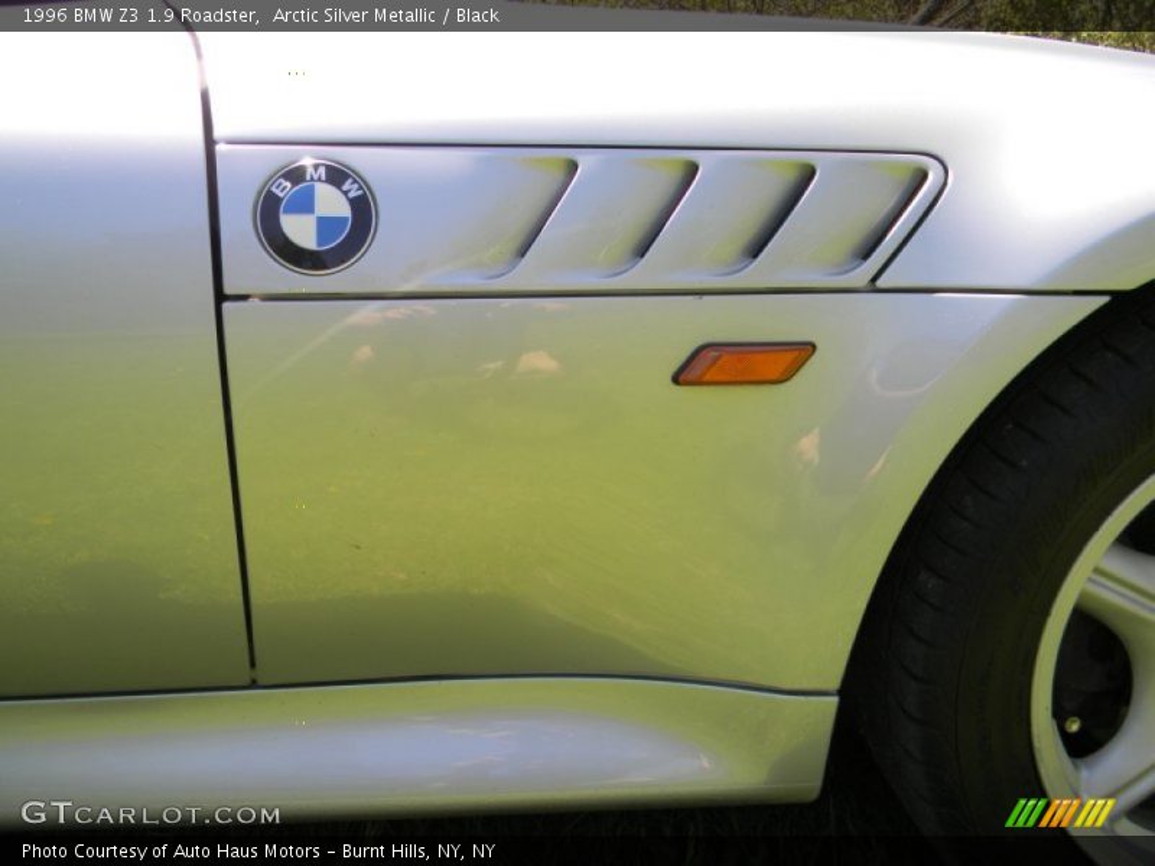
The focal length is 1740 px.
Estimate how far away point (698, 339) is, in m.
1.051
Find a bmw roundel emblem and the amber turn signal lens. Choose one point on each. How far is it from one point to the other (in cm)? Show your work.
Bmw roundel emblem: at (316, 217), depth ≈ 102.5 cm
Amber turn signal lens: at (744, 364), depth ≈ 105.5 cm
Difference across the image ≈ 26.9 cm
Depth difference = 105.5 - 102.5 = 3.0 cm
Straight-line distance = √(difference across the image² + depth difference²) = √(26.9² + 3.0²) = 27.1 cm
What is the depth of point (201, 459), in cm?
104.4
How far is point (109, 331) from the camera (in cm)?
102.2
